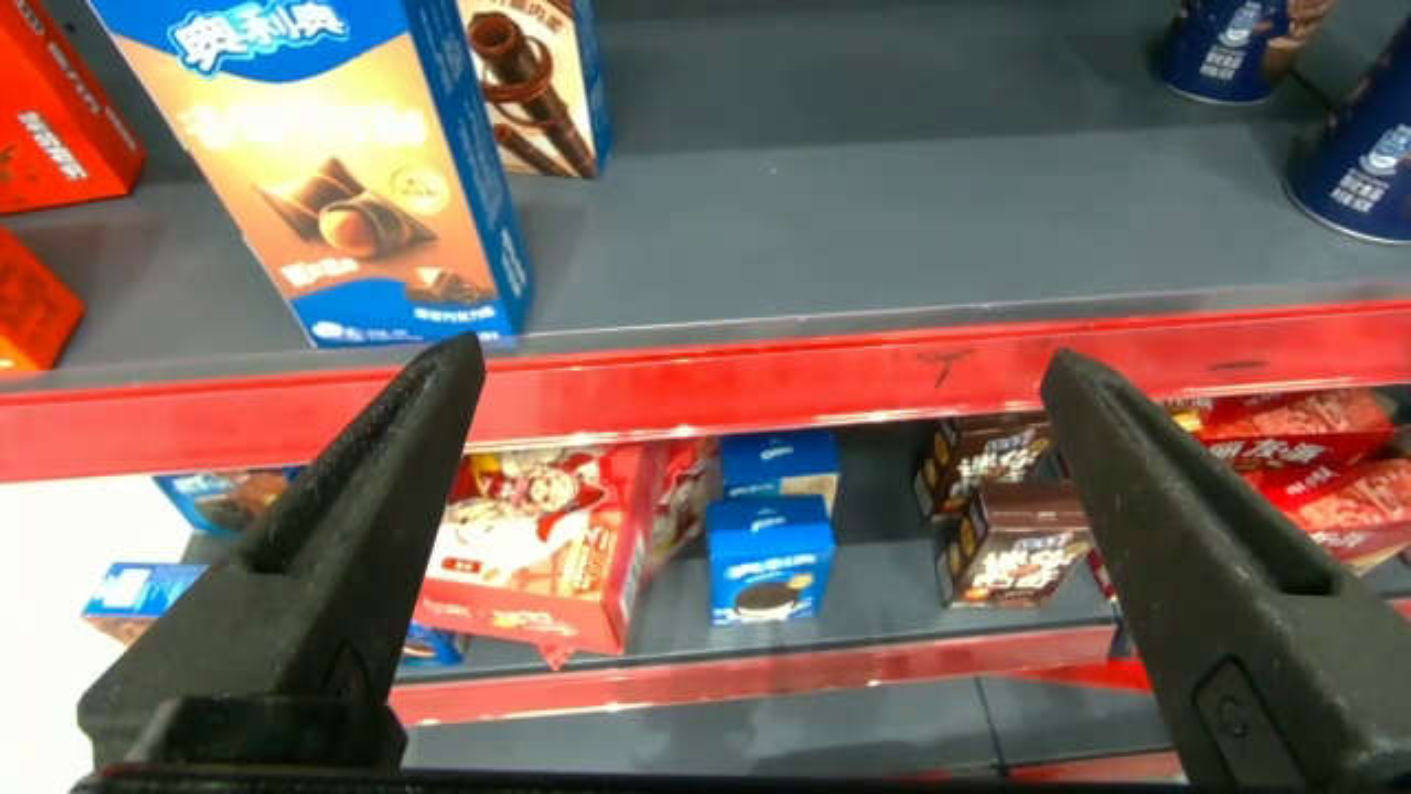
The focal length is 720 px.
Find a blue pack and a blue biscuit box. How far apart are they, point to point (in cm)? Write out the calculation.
Blue pack: pixel (223, 499), depth ~ 63.9 cm
Blue biscuit box: pixel (772, 532), depth ~ 56.3 cm
Offset across the image ~ 48.2 cm
Depth offset = 63.9 - 56.3 = 7.6 cm
Straight-line distance = sqrt(offset across the image**2 + depth offset**2) = sqrt(48.2**2 + 7.6**2) = 48.8 cm
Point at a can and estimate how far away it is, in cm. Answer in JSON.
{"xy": [1231, 45], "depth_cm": 38.4}
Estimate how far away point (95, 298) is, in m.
0.325
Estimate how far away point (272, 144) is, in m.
0.229
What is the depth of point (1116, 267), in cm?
33.5
